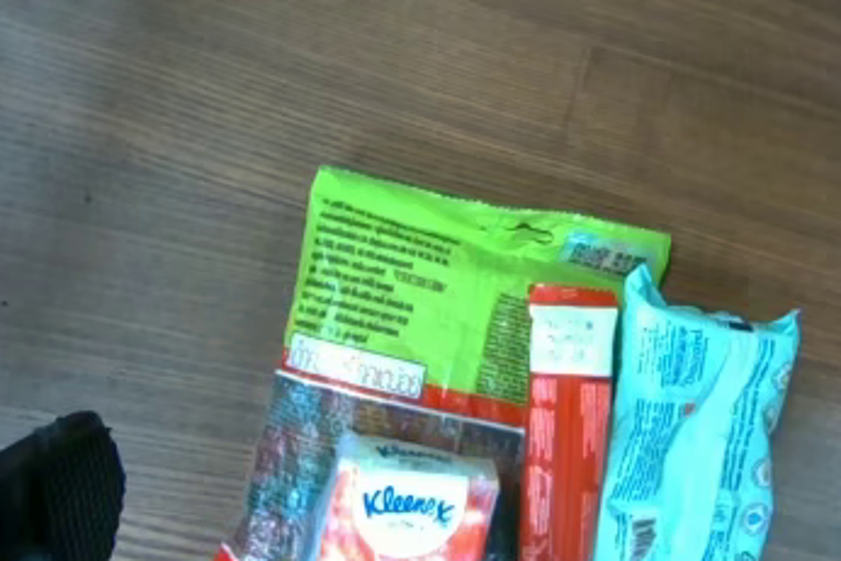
Seen from the camera, to align the gripper with the pale teal plastic packet at (701,360), should I move the gripper left or right?
Answer: Right.
In image coordinates where y increases downward, which object has the smaller y value: the pale teal plastic packet at (701,360) or the green packet at (426,261)?
Answer: The green packet.
If the photo were a map with north at the top, would the pale teal plastic packet at (701,360) be south of the green packet at (426,261)?
Answer: Yes.
Suppose a fan blew on the pale teal plastic packet at (701,360) from the side that faces the centre of the picture. Which way would it get pushed, left or right?
Answer: Right.
